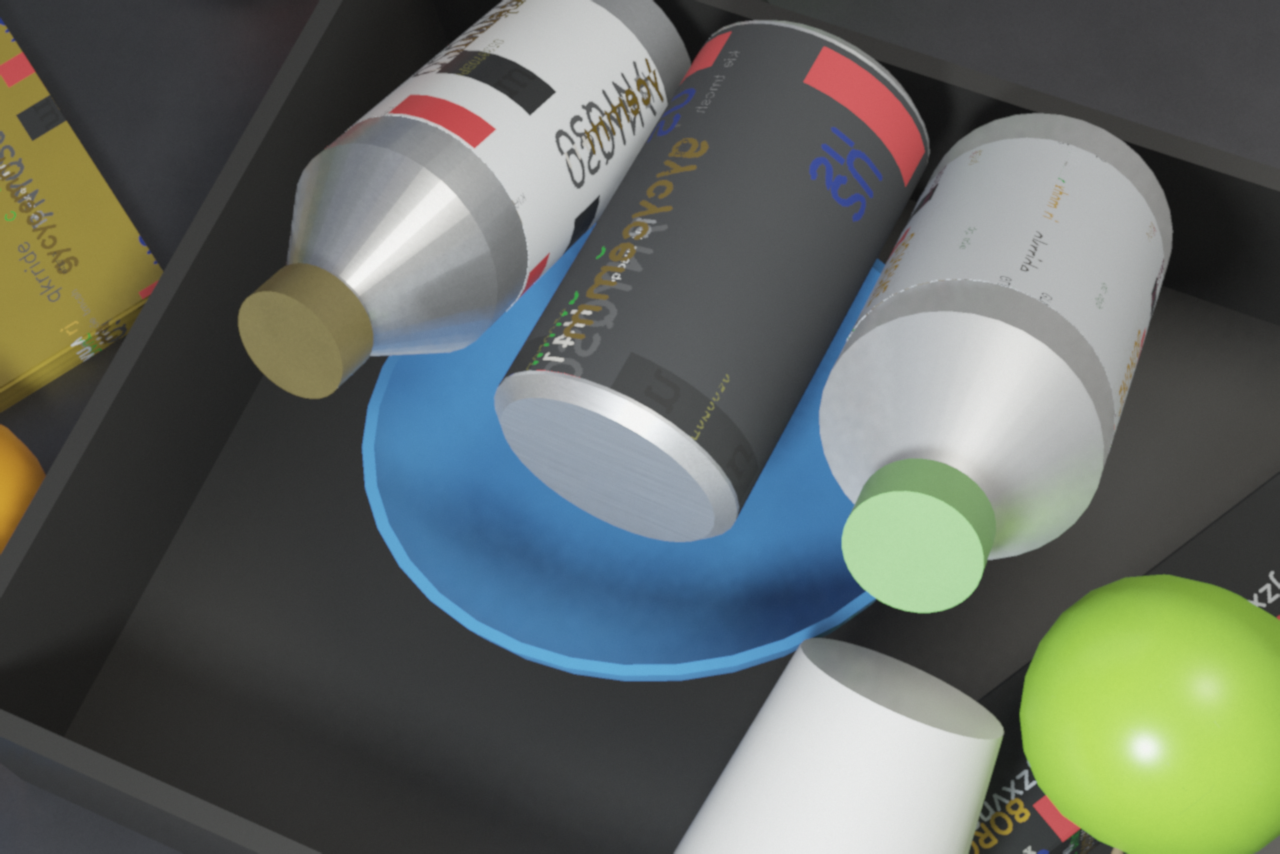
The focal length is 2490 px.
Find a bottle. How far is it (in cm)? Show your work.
Position in the image: (994, 356)
Edge pixels: (866, 302), (1116, 427)
Span in the image = √((1116 − 866)² + (427 − 302)²) = 280 px
Physical span ≈ 6.3 cm
Depth = focal length × physical span / span in the image = 2490 × 6.3 / 280 = 56.0 cm
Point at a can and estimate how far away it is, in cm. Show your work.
Position in the image: (714, 281)
Edge pixels: (586, 510), (842, 39)
Span in the image = √((842 − 586)² + (510 − 39)²) = 536 px
Physical span ≈ 13.3 cm
Depth = focal length × physical span / span in the image = 2490 × 13.3 / 536 = 61.8 cm
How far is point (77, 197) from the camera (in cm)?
74.9
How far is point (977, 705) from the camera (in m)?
0.591
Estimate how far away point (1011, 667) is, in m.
0.663
